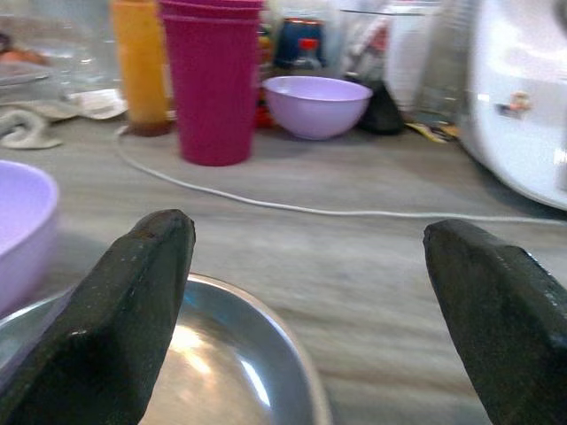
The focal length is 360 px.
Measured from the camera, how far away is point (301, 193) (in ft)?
1.156

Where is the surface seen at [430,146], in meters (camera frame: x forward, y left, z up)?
(0.484, -0.198, 0.080)

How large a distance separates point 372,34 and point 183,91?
311 mm

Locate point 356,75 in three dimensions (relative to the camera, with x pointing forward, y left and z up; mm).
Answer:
(553, -113, 199)

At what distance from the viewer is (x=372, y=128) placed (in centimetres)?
51.3

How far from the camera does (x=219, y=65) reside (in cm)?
34.5

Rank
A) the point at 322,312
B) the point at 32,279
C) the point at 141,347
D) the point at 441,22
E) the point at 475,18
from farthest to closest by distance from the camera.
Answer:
1. the point at 441,22
2. the point at 475,18
3. the point at 322,312
4. the point at 32,279
5. the point at 141,347

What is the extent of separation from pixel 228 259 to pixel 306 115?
246 mm

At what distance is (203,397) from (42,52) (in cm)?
70.2

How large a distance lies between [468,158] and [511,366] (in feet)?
1.448

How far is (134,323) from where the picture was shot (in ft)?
0.207

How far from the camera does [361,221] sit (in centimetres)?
31.2

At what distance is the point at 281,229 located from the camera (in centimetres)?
29.5

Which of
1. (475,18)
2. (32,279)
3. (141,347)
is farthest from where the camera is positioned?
(475,18)

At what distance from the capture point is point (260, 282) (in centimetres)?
23.8

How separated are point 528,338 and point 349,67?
1.817 ft

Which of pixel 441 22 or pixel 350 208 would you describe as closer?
pixel 350 208

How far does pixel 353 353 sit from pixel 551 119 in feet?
0.969

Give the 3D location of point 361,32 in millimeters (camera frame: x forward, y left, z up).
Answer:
(534, -116, 256)

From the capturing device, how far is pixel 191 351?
0.172m

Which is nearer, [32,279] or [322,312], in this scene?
[32,279]

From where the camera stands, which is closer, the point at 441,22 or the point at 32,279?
the point at 32,279

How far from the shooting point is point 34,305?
0.169 meters
